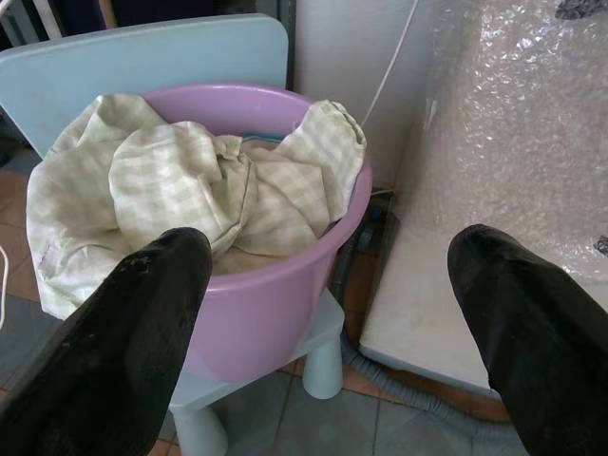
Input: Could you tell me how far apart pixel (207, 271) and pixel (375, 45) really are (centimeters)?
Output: About 88 cm.
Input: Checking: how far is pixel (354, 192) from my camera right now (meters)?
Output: About 0.35 m.
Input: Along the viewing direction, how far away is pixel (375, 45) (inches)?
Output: About 34 in.
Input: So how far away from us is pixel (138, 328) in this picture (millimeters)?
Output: About 62 mm.
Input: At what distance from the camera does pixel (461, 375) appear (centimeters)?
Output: About 74 cm.
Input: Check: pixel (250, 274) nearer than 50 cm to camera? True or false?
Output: True.
